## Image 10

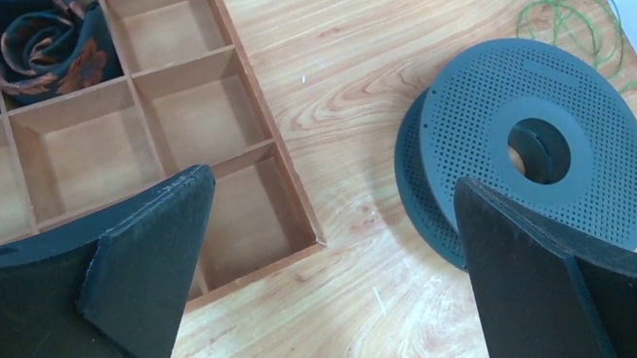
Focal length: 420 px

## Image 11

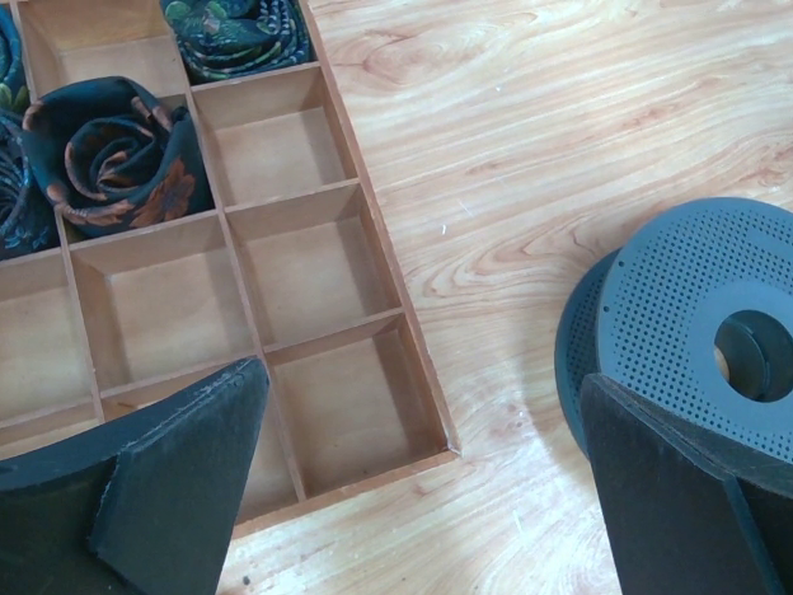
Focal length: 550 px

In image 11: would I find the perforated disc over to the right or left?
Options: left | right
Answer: right
